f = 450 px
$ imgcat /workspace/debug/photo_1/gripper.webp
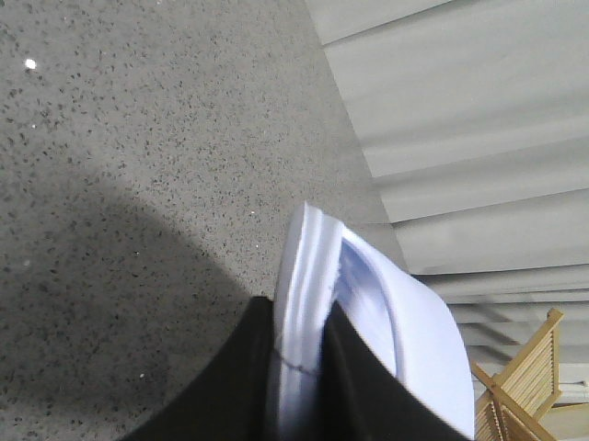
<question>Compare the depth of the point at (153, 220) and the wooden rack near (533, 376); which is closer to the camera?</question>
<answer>Of the wooden rack near (533, 376) and the point at (153, 220), the one nearer the lens is the point at (153, 220).</answer>
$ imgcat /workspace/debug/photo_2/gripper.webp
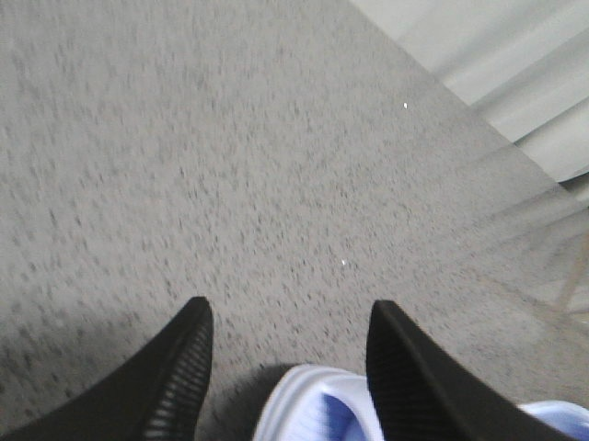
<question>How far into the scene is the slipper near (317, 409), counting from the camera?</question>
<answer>From the lens, the slipper near (317, 409) is about 17.7 cm away.</answer>
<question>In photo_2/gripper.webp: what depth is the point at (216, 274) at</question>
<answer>The estimated depth of the point at (216, 274) from the camera is 21.2 cm.</answer>
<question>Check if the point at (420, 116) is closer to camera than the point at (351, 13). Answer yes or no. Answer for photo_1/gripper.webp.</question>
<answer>no</answer>
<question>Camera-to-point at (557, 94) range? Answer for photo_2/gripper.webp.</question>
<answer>The camera sees the point at (557, 94) at a depth of 61.8 cm.</answer>
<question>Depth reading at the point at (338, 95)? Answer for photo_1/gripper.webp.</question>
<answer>Looking through the camera, the point at (338, 95) is about 63.3 cm away.</answer>
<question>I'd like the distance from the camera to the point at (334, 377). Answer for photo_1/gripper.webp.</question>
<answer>The camera sees the point at (334, 377) at a depth of 8.4 cm.</answer>
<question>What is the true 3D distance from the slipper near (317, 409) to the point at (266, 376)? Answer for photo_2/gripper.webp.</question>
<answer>The direct distance between the slipper near (317, 409) and the point at (266, 376) works out to 3.7 cm.</answer>
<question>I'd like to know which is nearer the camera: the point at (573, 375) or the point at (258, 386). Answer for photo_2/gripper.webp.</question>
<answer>Weighing the point at (573, 375) against the point at (258, 386) for camera distance, the nearer is the point at (258, 386).</answer>
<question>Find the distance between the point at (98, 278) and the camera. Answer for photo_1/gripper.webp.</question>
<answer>The point at (98, 278) sits 22.0 cm from the camera.</answer>
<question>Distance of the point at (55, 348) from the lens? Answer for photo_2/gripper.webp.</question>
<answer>From the look of it, the point at (55, 348) is 15.4 cm from the camera.</answer>
